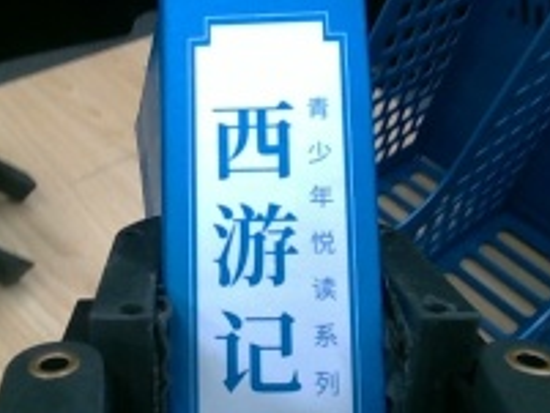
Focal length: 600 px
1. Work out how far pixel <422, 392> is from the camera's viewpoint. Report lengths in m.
Estimated at 0.080 m.
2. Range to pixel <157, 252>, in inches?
Estimated at 3.6 in.
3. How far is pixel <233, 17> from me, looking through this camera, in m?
0.090 m, roughly.
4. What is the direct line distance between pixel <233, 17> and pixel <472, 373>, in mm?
Approximately 60 mm.
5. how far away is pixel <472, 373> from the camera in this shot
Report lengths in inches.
The camera is 3.1 in from pixel <472, 373>.
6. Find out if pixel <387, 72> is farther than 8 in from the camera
Yes.
